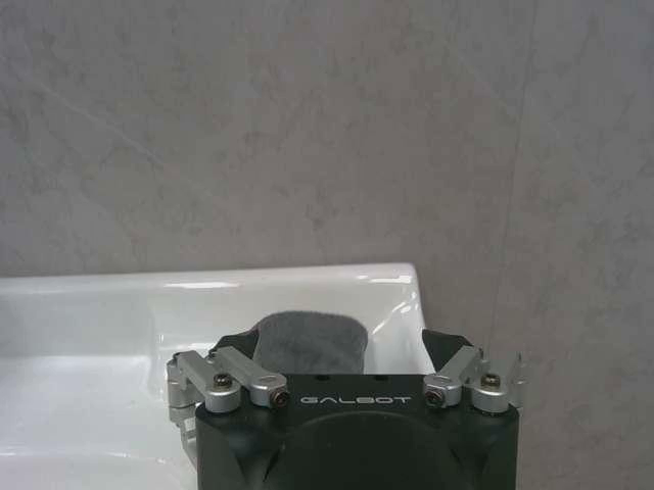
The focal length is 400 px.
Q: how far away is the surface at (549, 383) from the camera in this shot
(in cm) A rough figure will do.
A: about 40 cm
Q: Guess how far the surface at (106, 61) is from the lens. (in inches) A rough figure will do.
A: about 11 in
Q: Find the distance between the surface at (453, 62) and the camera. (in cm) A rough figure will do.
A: about 28 cm
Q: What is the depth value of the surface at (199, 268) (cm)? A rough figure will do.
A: about 34 cm
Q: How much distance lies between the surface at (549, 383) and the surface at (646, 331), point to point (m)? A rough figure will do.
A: about 0.10 m
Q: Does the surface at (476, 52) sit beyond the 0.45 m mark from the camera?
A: no
